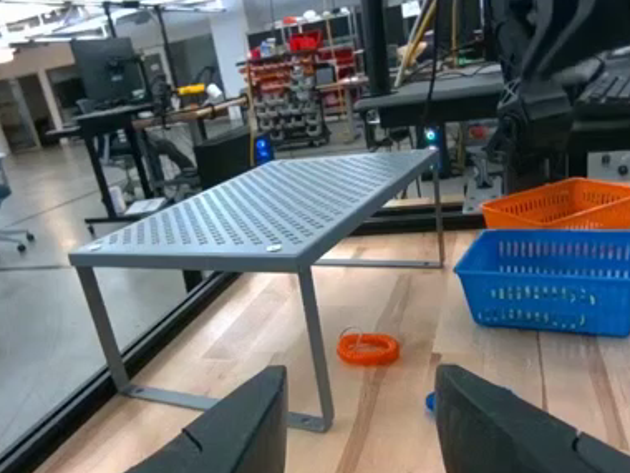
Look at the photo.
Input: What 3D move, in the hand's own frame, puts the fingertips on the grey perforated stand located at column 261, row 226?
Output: Left by 0.052 m, then down by 0.039 m, then forward by 0.305 m
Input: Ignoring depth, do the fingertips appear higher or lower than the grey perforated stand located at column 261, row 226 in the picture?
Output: Lower
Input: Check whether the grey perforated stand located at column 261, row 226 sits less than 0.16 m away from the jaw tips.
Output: Nope
